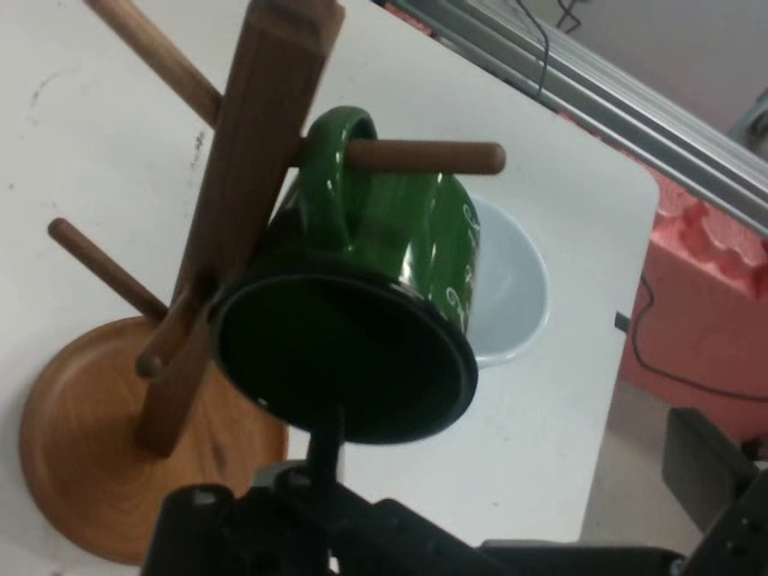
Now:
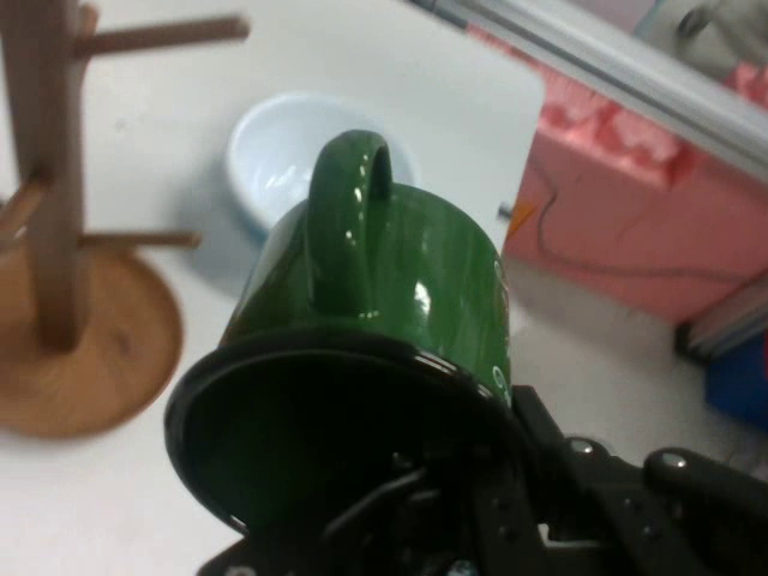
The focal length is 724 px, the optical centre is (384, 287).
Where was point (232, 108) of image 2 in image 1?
hidden
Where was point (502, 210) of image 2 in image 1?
[618, 322]
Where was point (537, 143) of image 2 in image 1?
hidden
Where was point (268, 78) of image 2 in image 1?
hidden
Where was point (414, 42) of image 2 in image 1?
[526, 134]
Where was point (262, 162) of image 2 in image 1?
hidden
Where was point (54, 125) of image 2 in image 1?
[241, 231]
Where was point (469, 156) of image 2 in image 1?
[584, 259]
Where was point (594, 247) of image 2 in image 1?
[666, 350]
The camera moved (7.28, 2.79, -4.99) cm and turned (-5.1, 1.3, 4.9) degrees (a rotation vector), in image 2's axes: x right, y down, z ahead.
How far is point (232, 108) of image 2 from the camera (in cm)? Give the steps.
Same point in image 1: hidden, so can't triangulate
Depth by eye ≈ 60.9 cm
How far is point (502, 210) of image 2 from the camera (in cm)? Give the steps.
Same point in image 1: (618, 322)
Lens distortion: small
With the camera's turn undone = (618, 322) rotated by (5.1, -1.3, -4.9) degrees = (600, 238)
Parallax in x = 600 - 502 = 98 px
Pixels from centre = 600 - 384 = 216 px
Depth = (focal length × move right - pixels from centre × move ahead) / parallax = (724 × 7.28 - 216 × (-4.99)) / 98 = (5270.72 - (-1077.84)) / 98 = 6348.56 / 98 = 64.8 cm
